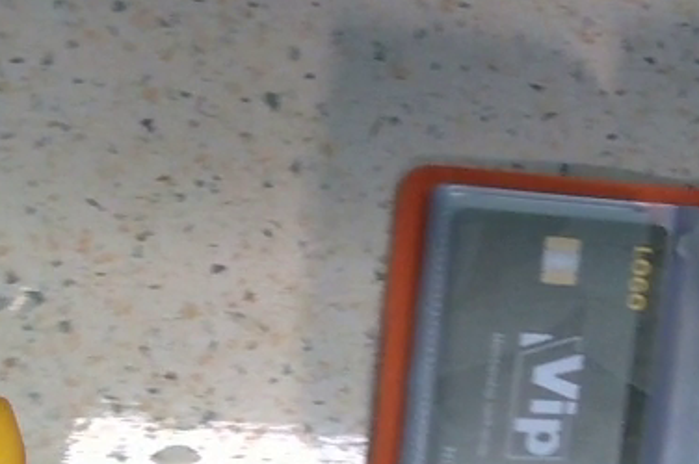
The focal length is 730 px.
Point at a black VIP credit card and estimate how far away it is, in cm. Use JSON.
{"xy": [538, 292], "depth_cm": 16.9}
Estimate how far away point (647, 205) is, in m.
0.18
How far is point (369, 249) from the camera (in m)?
0.17
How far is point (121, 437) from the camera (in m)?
0.16
